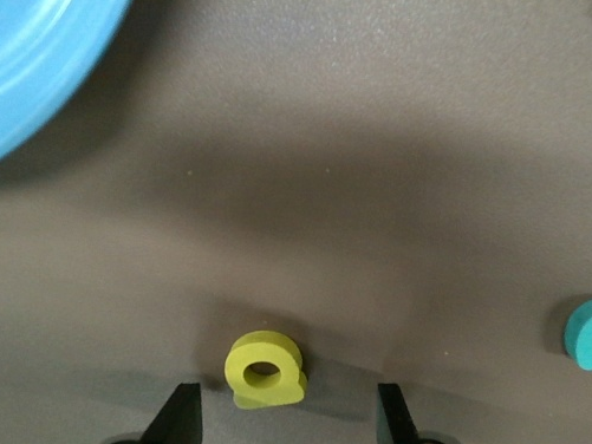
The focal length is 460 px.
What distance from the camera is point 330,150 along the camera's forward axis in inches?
5.05

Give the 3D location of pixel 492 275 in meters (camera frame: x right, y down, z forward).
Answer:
(0.060, 0.016, 0.136)

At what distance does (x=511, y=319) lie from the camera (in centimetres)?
14.0

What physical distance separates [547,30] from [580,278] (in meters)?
0.073

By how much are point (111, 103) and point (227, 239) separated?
0.049m

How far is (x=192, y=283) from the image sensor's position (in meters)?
0.144

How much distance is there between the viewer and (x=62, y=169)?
5.30 inches

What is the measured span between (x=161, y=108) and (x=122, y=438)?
0.386 ft

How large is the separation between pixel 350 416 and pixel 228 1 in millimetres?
134

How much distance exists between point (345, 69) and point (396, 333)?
0.082m

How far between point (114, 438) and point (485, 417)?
0.429ft

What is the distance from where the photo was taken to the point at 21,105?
0.111 metres

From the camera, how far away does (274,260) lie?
140mm

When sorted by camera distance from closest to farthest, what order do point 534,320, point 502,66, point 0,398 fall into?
point 502,66, point 534,320, point 0,398

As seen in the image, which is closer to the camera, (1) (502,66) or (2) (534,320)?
(1) (502,66)

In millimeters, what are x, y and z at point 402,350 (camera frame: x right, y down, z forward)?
(35, 42, 146)

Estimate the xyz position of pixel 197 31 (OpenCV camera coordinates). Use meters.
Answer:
(-0.025, -0.049, 0.120)

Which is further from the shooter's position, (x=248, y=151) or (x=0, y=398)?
(x=0, y=398)

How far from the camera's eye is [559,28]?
0.375 feet

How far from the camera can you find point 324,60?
0.396ft

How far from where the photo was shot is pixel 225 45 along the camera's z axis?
0.121 metres

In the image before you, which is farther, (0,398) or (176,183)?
(0,398)

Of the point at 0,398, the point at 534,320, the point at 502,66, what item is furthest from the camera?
the point at 0,398
